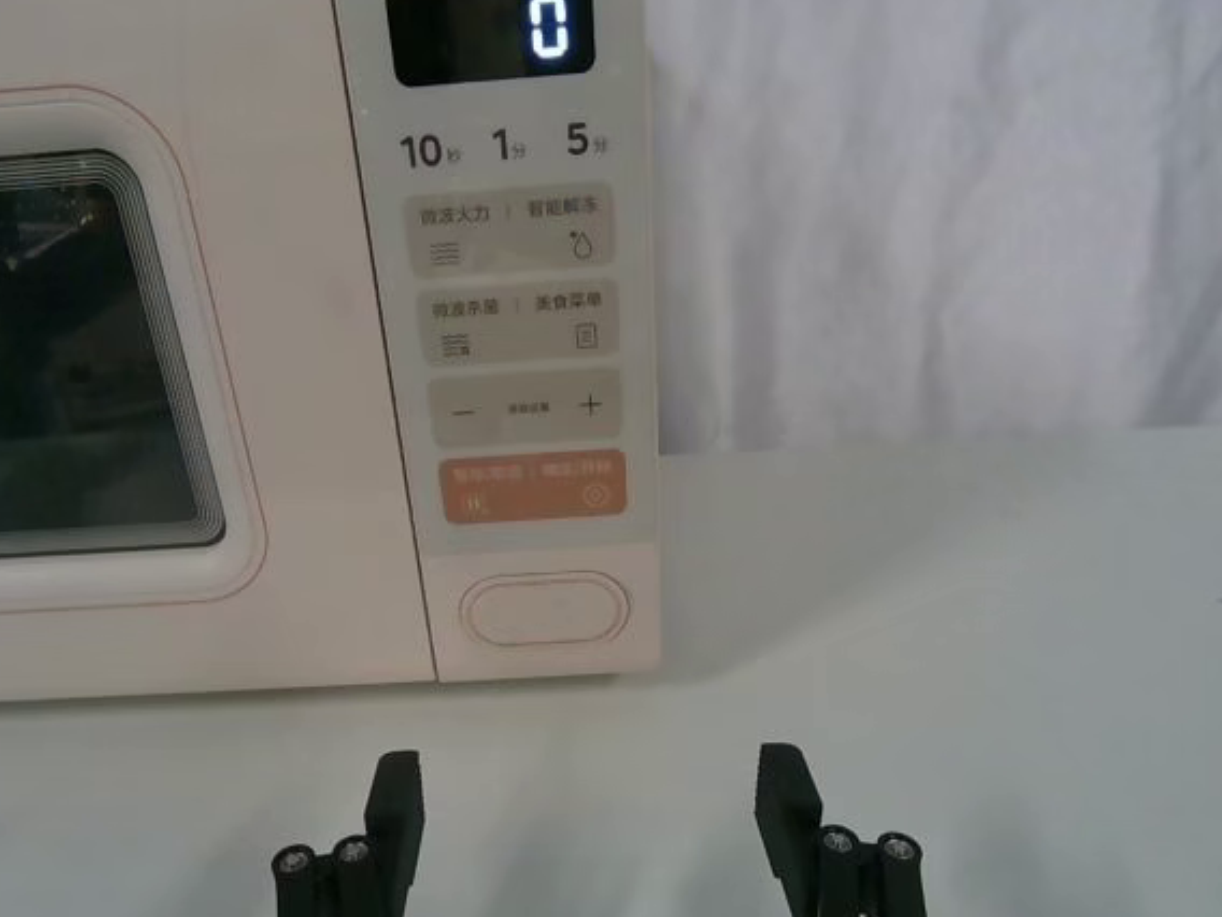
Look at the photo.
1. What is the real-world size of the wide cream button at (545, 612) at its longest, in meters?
0.06 meters
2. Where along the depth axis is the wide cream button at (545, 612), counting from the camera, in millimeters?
293 millimeters
